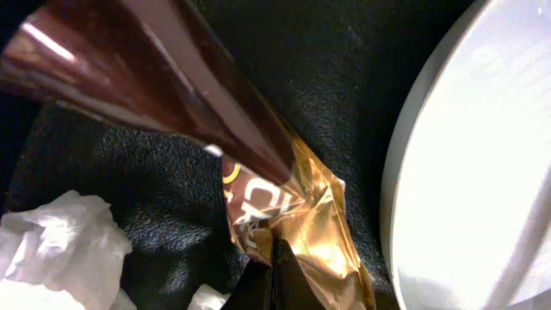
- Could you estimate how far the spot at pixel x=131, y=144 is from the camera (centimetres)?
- 8.3 centimeters
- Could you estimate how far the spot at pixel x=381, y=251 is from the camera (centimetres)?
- 11.6 centimeters
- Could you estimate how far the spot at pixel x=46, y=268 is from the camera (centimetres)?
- 6.2 centimeters
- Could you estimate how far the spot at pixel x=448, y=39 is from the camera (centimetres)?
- 8.4 centimeters
